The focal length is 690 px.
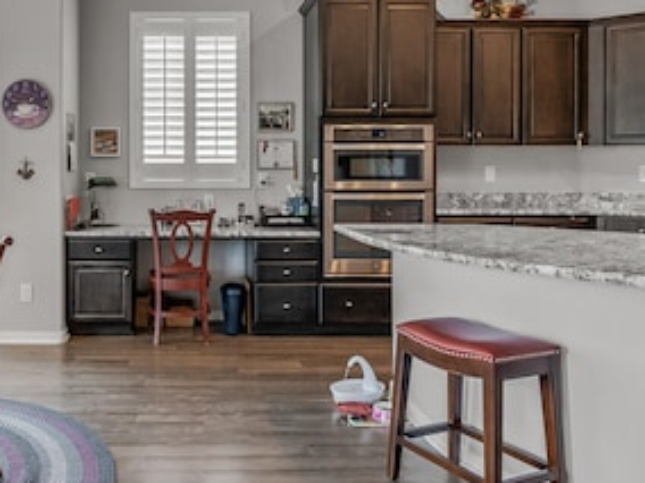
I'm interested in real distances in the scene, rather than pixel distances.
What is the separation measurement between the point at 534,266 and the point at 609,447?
69 centimetres

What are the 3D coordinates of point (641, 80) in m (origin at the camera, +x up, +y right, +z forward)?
(1.24, 2.33, 5.61)

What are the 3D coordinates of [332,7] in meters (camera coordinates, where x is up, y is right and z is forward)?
(1.74, 0.06, 5.08)

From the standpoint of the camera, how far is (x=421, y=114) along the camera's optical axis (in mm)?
5313

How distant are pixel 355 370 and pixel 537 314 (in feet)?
6.43

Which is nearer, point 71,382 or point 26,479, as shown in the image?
point 26,479

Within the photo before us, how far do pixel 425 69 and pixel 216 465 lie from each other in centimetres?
342

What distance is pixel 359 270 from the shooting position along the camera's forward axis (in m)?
5.29

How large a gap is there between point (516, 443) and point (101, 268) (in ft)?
10.1

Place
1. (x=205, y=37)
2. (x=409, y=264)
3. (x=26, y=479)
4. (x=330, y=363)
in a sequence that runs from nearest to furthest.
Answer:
1. (x=26, y=479)
2. (x=409, y=264)
3. (x=330, y=363)
4. (x=205, y=37)

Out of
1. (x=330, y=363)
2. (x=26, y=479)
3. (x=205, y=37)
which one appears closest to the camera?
(x=26, y=479)

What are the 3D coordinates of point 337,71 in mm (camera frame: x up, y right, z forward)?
(1271, 92, 5125)

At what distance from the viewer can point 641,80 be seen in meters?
5.61

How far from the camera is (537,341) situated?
2667 mm

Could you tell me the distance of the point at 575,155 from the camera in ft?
20.4

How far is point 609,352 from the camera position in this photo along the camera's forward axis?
2.61 meters

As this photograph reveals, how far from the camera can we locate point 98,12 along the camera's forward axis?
530 centimetres

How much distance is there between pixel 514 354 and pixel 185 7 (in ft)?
13.5

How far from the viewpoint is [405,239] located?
3.06 meters

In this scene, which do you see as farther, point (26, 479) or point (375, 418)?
point (375, 418)

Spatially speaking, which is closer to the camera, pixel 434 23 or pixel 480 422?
pixel 480 422

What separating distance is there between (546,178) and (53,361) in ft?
13.9

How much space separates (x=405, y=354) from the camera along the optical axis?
287cm
